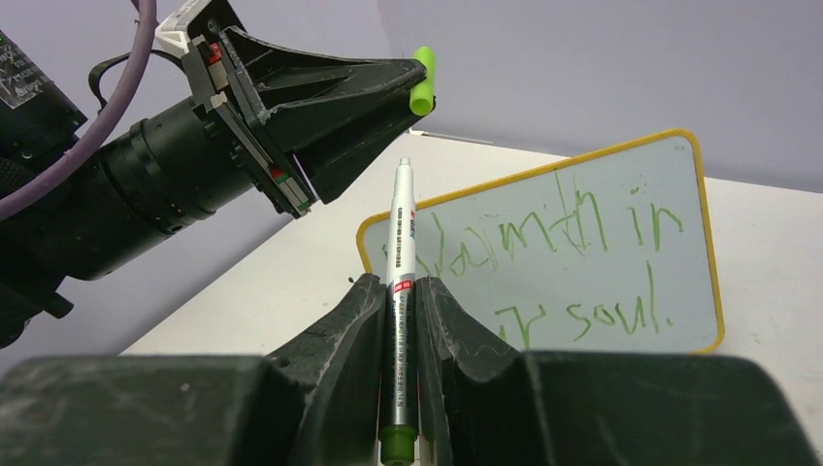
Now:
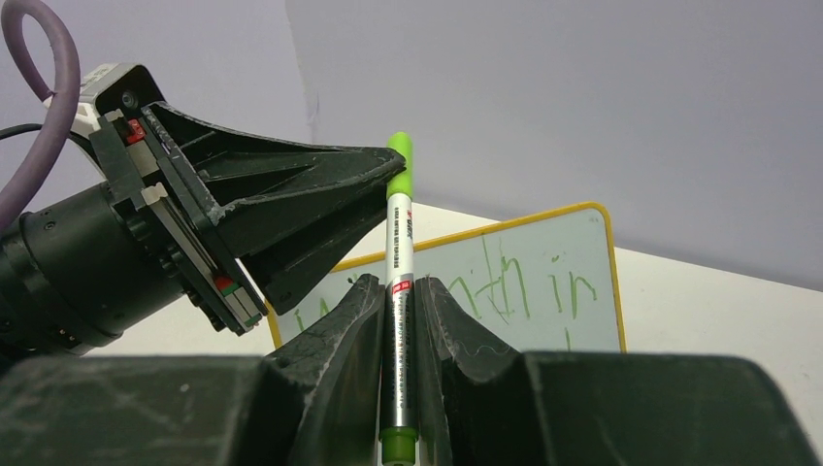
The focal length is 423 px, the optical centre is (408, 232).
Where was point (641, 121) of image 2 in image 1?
[759, 31]
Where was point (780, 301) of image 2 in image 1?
out of view
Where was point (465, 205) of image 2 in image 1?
[553, 145]
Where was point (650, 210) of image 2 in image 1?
[769, 134]
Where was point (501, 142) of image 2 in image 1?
[589, 74]
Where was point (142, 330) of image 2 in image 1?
[264, 272]
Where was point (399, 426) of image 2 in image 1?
moved
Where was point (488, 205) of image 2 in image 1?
[578, 143]
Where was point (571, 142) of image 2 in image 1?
[669, 66]
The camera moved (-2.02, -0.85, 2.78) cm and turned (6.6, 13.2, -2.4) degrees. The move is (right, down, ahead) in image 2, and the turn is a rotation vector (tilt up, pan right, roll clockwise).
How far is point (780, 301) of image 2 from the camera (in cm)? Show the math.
Match in image 1: out of view, so can't triangulate
Estimated depth ≈ 53.7 cm
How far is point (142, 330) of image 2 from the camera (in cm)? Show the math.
Match in image 1: (264, 272)
Lens distortion: small
Without the rotation = (264, 272) rotated by (-6.6, -13.2, 2.4) degrees = (137, 321)
Shift in y = 321 - 330 = -9 px, too small to triangulate
Estimated depth ≈ 56.9 cm
